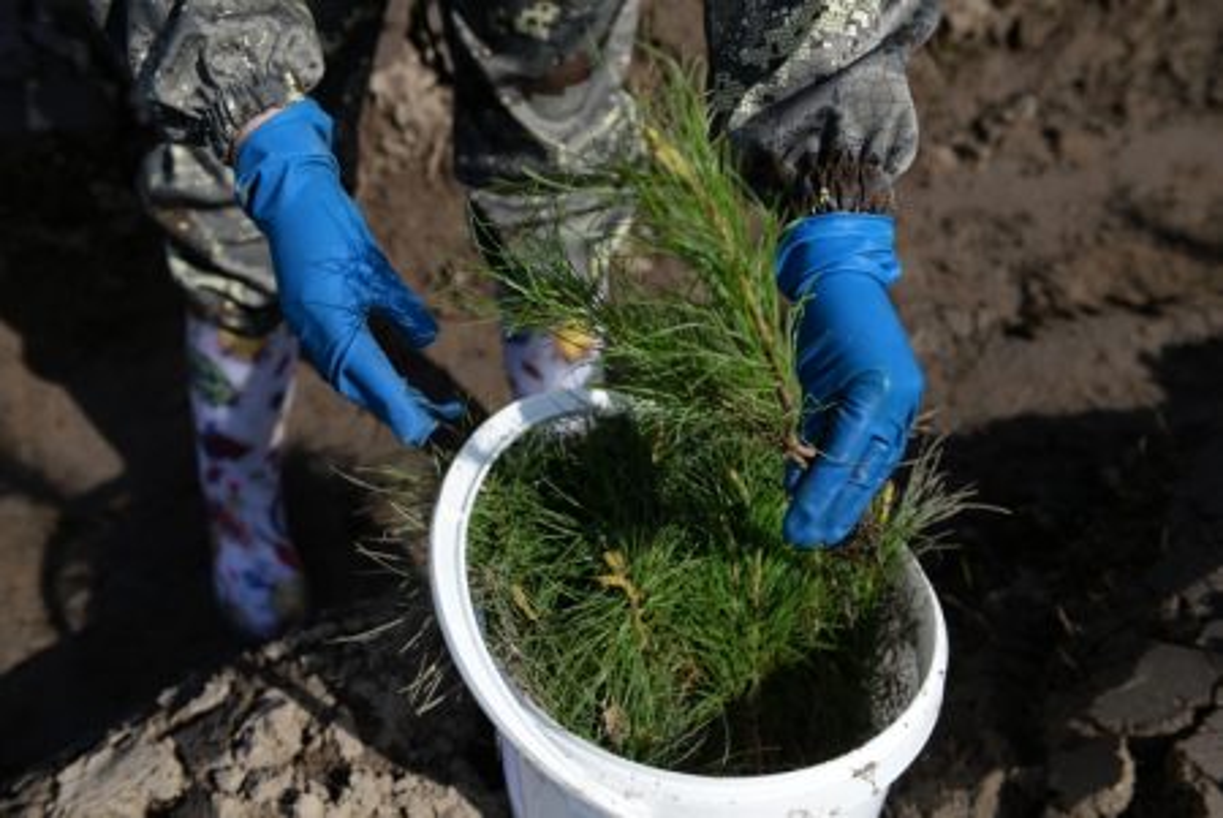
Is the width of the bucket rim above 0.2 m?
Yes.
